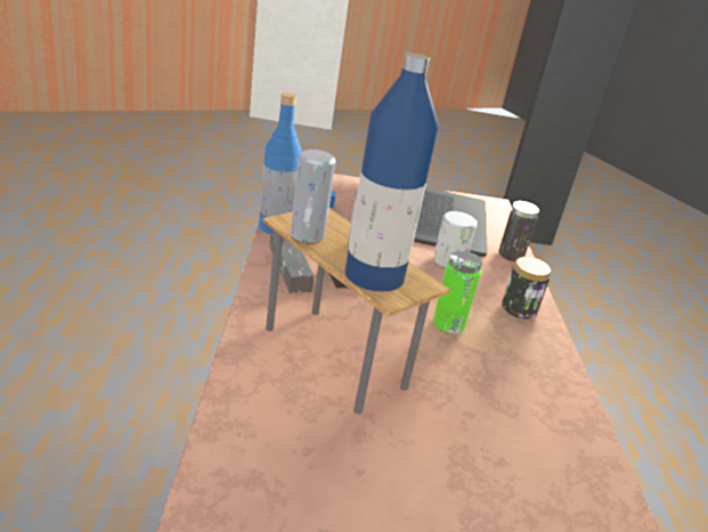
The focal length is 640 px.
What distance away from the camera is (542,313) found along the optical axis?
129.0cm

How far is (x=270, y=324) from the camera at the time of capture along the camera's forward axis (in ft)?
3.608

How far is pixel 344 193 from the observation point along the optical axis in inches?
65.22

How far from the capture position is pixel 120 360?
7.427 feet

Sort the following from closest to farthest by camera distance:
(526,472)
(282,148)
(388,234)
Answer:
(388,234) → (526,472) → (282,148)

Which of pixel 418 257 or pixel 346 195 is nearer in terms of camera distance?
pixel 418 257

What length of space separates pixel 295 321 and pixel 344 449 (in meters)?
0.305

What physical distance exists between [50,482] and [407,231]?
1.465m

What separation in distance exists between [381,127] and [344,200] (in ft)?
2.774

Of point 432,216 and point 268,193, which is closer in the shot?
point 268,193

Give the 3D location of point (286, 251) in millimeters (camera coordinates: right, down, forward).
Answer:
(-134, -29, 1276)

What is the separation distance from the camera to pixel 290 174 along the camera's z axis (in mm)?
1340

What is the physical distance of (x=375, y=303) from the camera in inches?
33.74

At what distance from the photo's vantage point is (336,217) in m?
1.062

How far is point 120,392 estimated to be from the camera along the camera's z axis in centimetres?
213.1

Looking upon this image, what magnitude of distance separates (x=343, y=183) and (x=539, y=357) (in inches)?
30.51

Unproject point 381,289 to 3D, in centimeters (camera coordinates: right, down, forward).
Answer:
(3.8, 3.2, 88.0)
